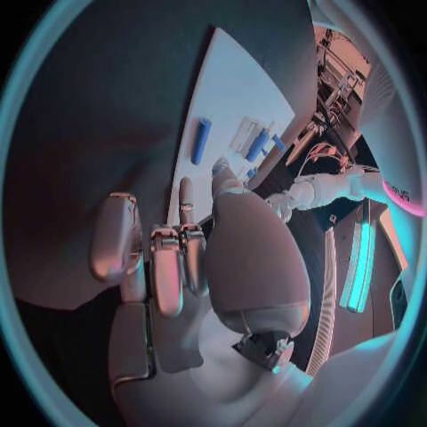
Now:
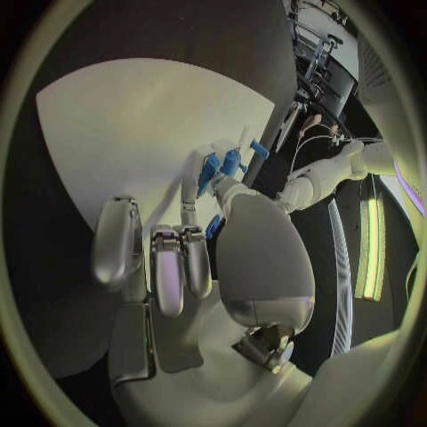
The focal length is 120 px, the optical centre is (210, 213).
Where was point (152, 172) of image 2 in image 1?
[226, 112]
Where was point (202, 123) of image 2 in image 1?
[255, 102]
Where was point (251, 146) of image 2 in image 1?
[273, 138]
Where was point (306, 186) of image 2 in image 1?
[309, 189]
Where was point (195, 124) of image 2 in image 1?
[252, 100]
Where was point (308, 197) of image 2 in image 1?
[309, 200]
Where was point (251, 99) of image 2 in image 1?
[281, 102]
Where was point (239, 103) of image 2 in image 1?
[275, 101]
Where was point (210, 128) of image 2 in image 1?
[257, 108]
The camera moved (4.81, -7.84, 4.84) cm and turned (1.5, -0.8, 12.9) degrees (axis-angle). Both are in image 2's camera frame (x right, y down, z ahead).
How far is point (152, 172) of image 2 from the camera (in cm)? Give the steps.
Same point in image 1: (226, 112)
Lens distortion: too large to triangulate
Depth ≈ 9.2 cm
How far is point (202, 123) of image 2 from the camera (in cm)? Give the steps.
Same point in image 1: (255, 102)
Lens distortion: too large to triangulate
Depth ≈ 10.4 cm
